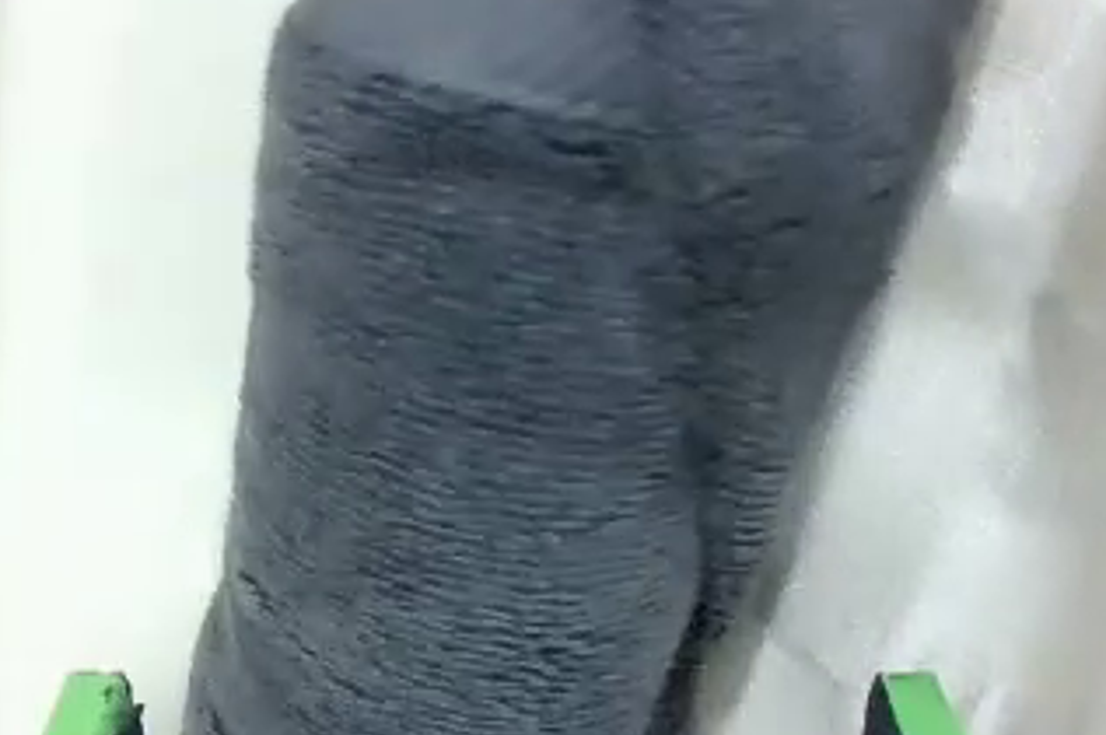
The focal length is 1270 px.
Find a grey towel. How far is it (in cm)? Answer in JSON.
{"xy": [607, 103], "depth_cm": 11.7}
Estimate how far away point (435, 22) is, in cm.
11.5
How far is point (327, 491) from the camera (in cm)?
13.3
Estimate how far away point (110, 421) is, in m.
0.217
